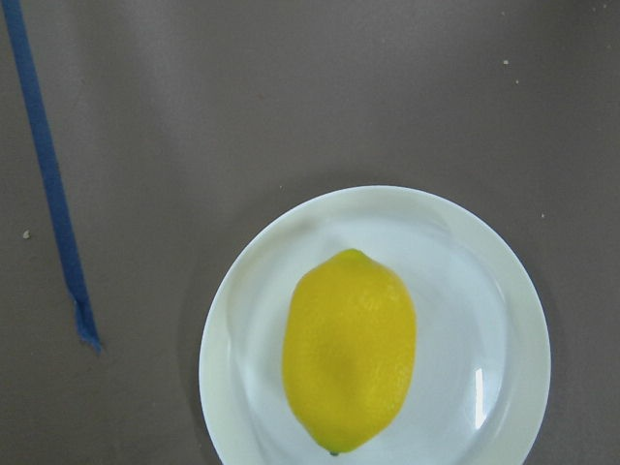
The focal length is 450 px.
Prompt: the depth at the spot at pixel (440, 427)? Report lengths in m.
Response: 0.25 m.

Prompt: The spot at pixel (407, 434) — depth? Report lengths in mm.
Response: 249 mm.

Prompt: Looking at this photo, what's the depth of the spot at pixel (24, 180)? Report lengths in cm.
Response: 24 cm.

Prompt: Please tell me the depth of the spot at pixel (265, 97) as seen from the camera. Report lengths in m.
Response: 0.25 m.

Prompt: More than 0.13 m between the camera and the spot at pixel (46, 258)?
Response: Yes.

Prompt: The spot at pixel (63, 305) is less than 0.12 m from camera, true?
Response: No.

